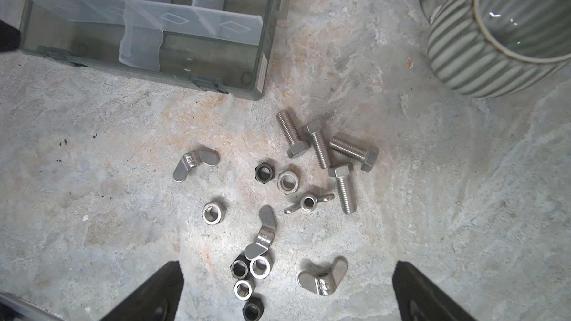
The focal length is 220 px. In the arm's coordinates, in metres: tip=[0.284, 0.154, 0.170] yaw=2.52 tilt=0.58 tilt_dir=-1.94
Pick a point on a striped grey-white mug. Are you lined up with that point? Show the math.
Striped grey-white mug: pixel (510, 25)
Going straight down, the gripper lands at: (304, 213)
Gap right in the picture: about 0.202 m
Gap up in the picture: about 0.174 m
Picture right, in the arm's axes = (cos(yaw), sin(yaw)) = (cos(2.52), sin(2.52)) = (-0.813, 0.582)
Picture up, in the arm's axes = (-sin(yaw), cos(yaw)) = (-0.582, -0.813)
Move = gap right * picture right + gap up * picture up = 0.202 * (-0.813, 0.582) + 0.174 * (-0.582, -0.813) = (-0.265, -0.024) m
Target = tip + move = (0.284, 0.154) + (-0.265, -0.024) = (0.019, 0.130) m
Distance to move = sqrt((-0.265)^2 + (-0.024)^2) = 0.266 m
Lined up (within 0.02 m)? 0.266 >= 0.02, so no
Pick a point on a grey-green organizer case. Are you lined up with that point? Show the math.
Grey-green organizer case: pixel (148, 18)
Going straight down, the gripper lands at: (304, 213)
Gap right in the picture: about -0.176 m
Gap up in the picture: about 0.206 m
Picture right, in the arm's axes = (cos(yaw), sin(yaw)) = (cos(2.52), sin(2.52)) = (-0.813, 0.582)
Picture up, in the arm's axes = (-sin(yaw), cos(yaw)) = (-0.582, -0.813)
Move = gap right * picture right + gap up * picture up = -0.176 * (-0.813, 0.582) + 0.206 * (-0.582, -0.813) = (0.023, -0.270) m
Target = tip + move = (0.284, 0.154) + (0.023, -0.270) = (0.307, -0.116) m
Distance to move = sqrt(0.023^2 + (-0.270)^2) = 0.271 m
Lined up (within 0.02 m)? 0.271 >= 0.02, so no
